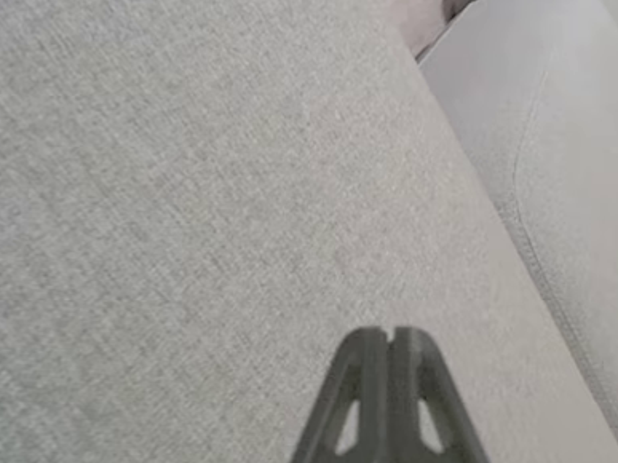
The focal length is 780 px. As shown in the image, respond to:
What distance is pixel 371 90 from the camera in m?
0.336

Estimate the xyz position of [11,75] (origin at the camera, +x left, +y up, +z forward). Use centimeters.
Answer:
(6.5, 3.4, 18.1)

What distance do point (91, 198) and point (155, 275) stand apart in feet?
0.075

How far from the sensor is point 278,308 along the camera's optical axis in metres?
0.221

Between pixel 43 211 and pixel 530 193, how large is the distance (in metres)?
0.533

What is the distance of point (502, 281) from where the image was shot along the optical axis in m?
0.383

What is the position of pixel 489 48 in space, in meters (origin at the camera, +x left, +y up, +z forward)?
(-0.242, 0.244, 1.048)

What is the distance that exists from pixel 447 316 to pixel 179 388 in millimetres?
147

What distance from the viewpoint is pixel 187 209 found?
0.207 m

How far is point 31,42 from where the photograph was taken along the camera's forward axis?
189mm

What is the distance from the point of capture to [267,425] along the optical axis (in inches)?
7.85

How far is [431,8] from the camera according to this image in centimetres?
176.9

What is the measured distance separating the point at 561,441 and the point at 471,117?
47.0 centimetres

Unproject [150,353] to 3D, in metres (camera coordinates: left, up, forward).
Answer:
(0.036, -0.028, 0.180)

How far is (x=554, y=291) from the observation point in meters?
0.626

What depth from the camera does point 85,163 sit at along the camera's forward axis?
187mm

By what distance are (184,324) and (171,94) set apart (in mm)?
67

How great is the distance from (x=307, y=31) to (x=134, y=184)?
13.4cm
